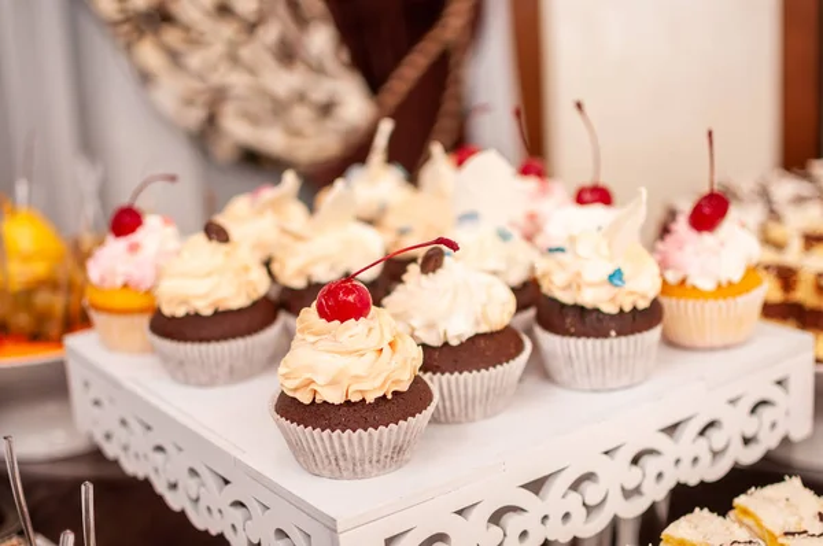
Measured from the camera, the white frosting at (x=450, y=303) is 76.0 cm away.
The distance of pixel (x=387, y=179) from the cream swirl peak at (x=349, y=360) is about 33.9 cm.
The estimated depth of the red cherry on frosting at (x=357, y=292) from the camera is 69.6 cm.
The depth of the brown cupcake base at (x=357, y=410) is 69.4 cm.
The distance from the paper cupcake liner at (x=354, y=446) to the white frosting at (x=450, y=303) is 10.6 cm.
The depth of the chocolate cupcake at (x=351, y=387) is 69.2 cm.
